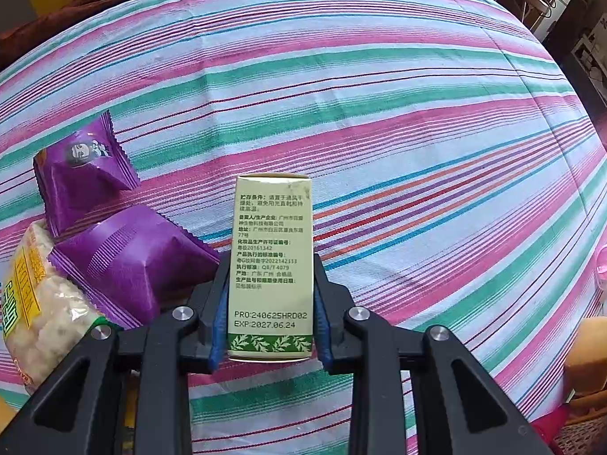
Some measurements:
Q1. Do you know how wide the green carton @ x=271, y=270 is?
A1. 30 mm.

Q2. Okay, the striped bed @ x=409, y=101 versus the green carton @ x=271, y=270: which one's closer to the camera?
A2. The green carton.

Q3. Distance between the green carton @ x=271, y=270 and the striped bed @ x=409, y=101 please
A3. 146 mm.

